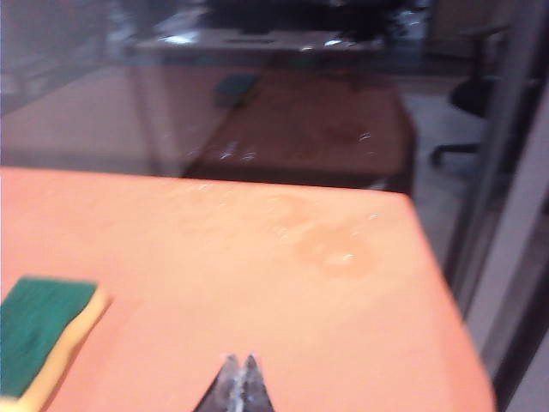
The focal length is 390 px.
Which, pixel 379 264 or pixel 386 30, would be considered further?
pixel 386 30

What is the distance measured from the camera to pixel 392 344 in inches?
11.93

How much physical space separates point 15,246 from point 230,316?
0.834ft

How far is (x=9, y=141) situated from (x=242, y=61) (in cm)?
56.2

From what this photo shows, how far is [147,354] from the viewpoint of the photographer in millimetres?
300

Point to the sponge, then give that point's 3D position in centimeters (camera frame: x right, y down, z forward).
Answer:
(43, 330), at (-17.3, 9.2, 28.7)

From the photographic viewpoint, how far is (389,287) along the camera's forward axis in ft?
1.16

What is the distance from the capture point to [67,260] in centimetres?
39.2

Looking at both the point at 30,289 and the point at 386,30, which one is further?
the point at 386,30

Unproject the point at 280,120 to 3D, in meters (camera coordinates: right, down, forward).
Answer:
(0.003, -0.149, 0.689)

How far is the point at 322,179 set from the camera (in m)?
0.54

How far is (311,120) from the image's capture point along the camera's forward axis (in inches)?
27.06

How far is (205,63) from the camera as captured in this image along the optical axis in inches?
40.15

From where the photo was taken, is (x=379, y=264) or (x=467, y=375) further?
(x=379, y=264)

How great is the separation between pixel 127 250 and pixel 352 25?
0.90 m

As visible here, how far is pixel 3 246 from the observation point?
410mm

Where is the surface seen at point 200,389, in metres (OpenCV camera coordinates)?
(-0.056, 0.129, 0.275)

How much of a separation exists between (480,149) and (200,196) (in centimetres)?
37.8
